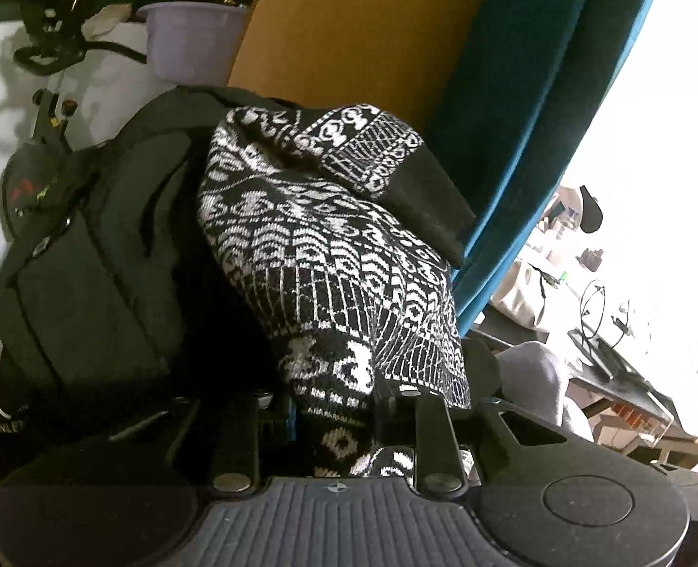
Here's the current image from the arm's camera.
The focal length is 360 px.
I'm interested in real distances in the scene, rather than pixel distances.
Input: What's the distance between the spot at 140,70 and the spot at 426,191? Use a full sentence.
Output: The direct distance between the spot at 140,70 and the spot at 426,191 works out to 54 inches.
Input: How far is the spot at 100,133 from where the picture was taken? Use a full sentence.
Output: From the lens, the spot at 100,133 is about 46 inches away.
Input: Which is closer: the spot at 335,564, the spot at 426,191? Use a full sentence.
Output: Depth-wise, of the spot at 335,564 and the spot at 426,191, the nearer is the spot at 335,564.
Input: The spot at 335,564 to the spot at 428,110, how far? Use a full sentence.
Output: As the crow flies, the spot at 335,564 to the spot at 428,110 is 18 inches.
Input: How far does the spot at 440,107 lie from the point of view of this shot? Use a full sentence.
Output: The spot at 440,107 appears at a camera distance of 15 inches.
